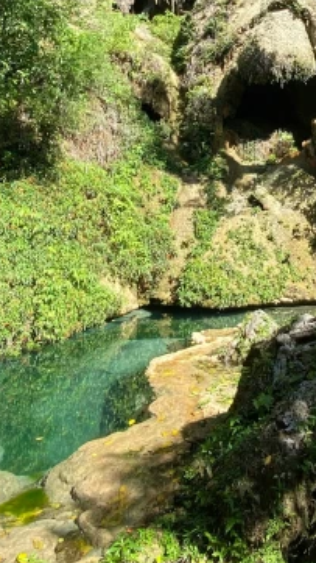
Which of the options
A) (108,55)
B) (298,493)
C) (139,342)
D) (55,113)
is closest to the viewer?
(298,493)

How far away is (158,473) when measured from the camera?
5.02 m

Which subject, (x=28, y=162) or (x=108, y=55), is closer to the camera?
(x=28, y=162)

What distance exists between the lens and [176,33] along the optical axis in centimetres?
1572

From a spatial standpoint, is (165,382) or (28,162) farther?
(28,162)

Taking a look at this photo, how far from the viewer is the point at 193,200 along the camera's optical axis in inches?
500

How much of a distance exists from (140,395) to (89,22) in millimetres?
9561

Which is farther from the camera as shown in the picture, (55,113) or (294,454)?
(55,113)

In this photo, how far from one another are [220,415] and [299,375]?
4.14ft

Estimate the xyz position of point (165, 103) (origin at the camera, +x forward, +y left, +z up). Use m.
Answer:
(14.33, -0.15, 4.33)

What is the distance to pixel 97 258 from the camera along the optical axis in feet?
35.8

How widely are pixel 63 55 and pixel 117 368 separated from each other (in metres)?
6.16

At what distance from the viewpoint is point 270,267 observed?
11.0 metres

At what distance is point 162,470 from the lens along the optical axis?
199 inches

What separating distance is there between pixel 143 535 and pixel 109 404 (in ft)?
12.2

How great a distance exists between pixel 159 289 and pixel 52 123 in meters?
3.73

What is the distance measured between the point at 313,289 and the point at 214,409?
5067mm

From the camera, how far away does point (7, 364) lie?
9.05 metres

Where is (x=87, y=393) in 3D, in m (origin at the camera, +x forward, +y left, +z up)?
(8.09, 0.82, -1.29)

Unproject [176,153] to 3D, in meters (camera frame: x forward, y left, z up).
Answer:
(13.73, -0.41, 2.95)

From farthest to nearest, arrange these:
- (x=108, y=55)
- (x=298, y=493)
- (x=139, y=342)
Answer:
(x=108, y=55)
(x=139, y=342)
(x=298, y=493)

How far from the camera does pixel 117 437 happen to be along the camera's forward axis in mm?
6089

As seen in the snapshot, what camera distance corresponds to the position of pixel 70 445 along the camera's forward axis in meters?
6.79
